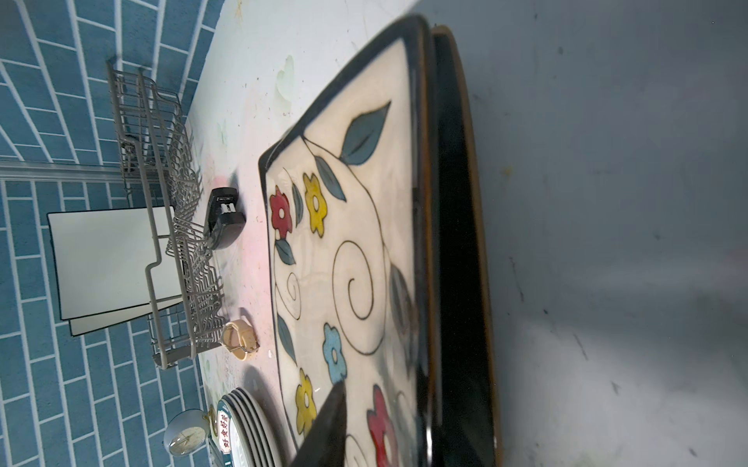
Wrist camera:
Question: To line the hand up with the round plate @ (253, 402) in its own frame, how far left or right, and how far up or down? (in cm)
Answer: Left by 16.3 centimetres / down by 23.9 centimetres.

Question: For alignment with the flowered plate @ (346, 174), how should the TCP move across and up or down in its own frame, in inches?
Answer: Left by 0.5 inches / up by 2.5 inches.

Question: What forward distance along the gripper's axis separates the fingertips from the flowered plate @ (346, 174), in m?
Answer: 0.042 metres.

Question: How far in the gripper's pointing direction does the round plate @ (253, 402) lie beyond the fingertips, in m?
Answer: 0.154 metres.

